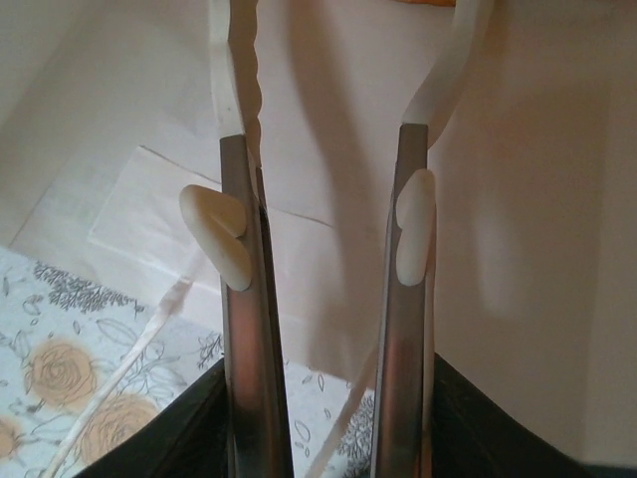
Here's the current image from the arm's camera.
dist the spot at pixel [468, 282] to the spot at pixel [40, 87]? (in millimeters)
228 mm
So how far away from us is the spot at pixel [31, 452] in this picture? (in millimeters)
171 mm
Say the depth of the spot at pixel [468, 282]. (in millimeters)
193 mm
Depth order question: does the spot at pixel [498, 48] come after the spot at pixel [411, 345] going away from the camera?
Yes
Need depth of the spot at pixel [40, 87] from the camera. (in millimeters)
183 mm
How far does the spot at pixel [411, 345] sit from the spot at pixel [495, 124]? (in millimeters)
163 mm
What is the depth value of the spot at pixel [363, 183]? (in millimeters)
193 mm
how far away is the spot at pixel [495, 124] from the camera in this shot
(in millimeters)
199 mm
